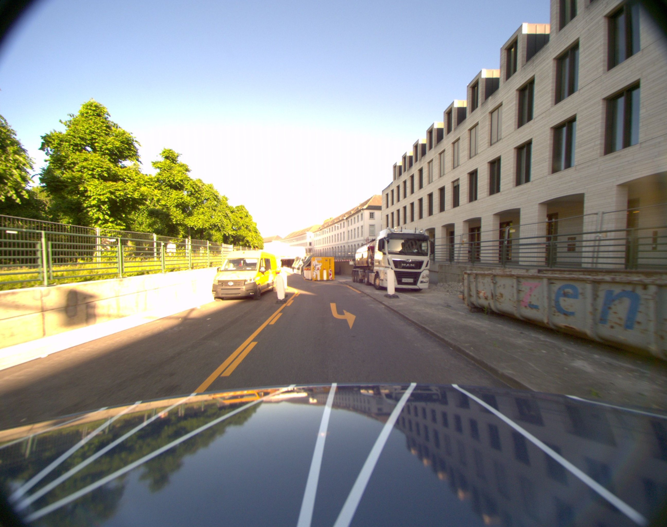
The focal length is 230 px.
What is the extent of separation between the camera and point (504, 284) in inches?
223

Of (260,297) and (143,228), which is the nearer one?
(260,297)

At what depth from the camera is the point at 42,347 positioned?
4849 millimetres

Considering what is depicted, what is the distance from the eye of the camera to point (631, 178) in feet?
31.7

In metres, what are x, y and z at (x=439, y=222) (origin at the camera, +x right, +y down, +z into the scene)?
(11.17, -4.60, 24.91)

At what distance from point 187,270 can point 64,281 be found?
5059 mm

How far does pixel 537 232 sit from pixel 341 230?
62.0 metres

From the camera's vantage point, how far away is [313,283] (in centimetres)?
2216

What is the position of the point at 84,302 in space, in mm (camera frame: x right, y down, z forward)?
(-6235, 899, 5832)

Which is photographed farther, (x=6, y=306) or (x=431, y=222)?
(x=431, y=222)

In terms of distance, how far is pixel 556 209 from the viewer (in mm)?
15675

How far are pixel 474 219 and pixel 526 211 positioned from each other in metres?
5.56

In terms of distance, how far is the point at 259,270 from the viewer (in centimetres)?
1155

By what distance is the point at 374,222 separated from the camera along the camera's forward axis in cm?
5511

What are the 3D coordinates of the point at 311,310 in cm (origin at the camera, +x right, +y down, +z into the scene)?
(-88, 166, 875)

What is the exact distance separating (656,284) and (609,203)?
879cm

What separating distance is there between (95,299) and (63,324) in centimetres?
88

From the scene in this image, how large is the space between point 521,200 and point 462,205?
6.28m

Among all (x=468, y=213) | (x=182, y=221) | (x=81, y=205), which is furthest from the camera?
(x=182, y=221)

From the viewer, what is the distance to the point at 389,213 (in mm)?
40070

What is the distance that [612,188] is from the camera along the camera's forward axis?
10323 mm

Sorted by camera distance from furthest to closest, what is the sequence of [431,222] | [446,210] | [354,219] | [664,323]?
[354,219]
[431,222]
[446,210]
[664,323]

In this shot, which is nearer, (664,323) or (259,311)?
(664,323)
